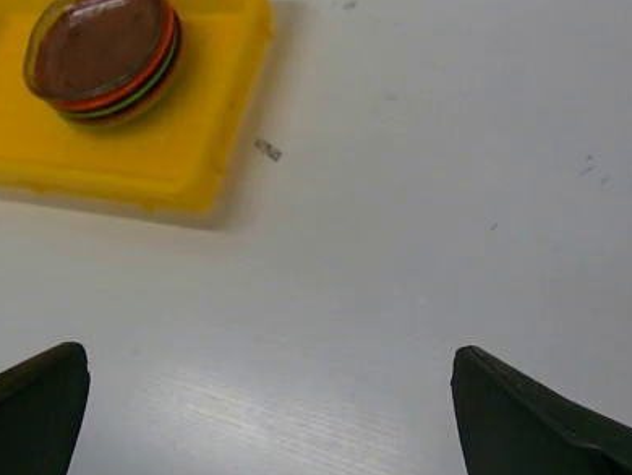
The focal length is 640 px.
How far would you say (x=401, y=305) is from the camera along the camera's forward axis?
18.54 inches

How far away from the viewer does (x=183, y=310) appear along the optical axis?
51.2 centimetres

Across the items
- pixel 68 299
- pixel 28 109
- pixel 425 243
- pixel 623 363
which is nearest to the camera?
pixel 623 363

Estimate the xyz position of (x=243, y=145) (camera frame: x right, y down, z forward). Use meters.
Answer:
(-0.065, -0.081, 0.570)

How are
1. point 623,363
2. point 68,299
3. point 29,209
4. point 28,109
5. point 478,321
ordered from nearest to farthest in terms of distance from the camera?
1. point 623,363
2. point 478,321
3. point 68,299
4. point 29,209
5. point 28,109

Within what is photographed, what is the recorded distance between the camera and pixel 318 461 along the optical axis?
0.435 m

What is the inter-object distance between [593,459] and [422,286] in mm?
395

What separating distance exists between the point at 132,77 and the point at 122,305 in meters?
0.205

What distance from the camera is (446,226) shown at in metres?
0.490

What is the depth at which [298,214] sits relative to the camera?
1.726 feet

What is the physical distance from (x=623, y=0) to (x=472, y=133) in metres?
0.170

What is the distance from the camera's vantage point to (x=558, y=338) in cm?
43.4

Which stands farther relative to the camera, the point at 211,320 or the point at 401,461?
the point at 211,320

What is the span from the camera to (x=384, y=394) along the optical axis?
0.445m

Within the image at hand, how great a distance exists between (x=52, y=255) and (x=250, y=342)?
21.7 centimetres

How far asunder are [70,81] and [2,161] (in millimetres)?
102

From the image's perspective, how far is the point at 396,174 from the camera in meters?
0.520

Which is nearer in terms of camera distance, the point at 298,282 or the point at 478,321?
the point at 478,321

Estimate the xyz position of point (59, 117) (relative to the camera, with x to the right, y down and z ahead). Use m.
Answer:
(-0.261, -0.121, 0.642)

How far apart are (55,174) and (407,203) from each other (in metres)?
0.294

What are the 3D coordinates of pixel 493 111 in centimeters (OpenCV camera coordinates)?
(14.2, -10.1, 52.4)

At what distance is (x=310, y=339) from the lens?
0.476 metres

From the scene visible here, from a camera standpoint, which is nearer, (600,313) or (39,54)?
(600,313)
